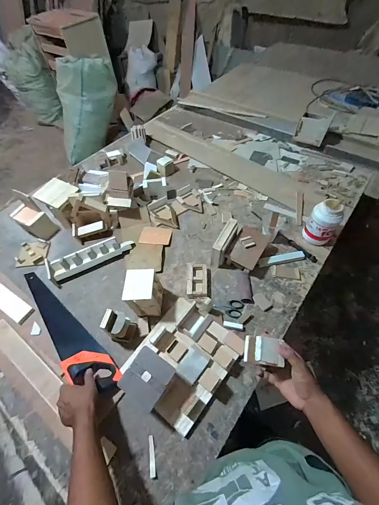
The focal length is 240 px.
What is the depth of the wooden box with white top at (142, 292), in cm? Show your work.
Opposite edges: (142, 269), (142, 317)
Real size ≈ 14.4 cm
Size in the image = 317 - 269 = 48 px
Depth = focal length × real size / size in the image = 240 × 14.4 / 48 = 72.0 cm
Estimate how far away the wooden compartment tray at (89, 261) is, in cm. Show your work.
Opposite edges: (47, 274), (134, 242)
Real size ≈ 32.8 cm
Size in the image = √((134 - 47)² + (274 - 242)²) = 93 px
Depth = focal length × real size / size in the image = 240 × 32.8 / 93 = 84.6 cm
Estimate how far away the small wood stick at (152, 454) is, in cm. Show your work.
Opposite edges: (151, 435), (153, 479)
Real size ≈ 10.4 cm
Size in the image = √((153 - 151)² + (479 - 435)²) = 44 px
Depth = focal length × real size / size in the image = 240 × 10.4 / 44 = 56.7 cm
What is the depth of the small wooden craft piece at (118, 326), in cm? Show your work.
Opposite edges: (102, 318), (134, 335)
Real size ≈ 10.5 cm
Size in the image = √((134 - 102)² + (335 - 318)²) = 36 px
Depth = focal length × real size / size in the image = 240 × 10.5 / 36 = 70.0 cm
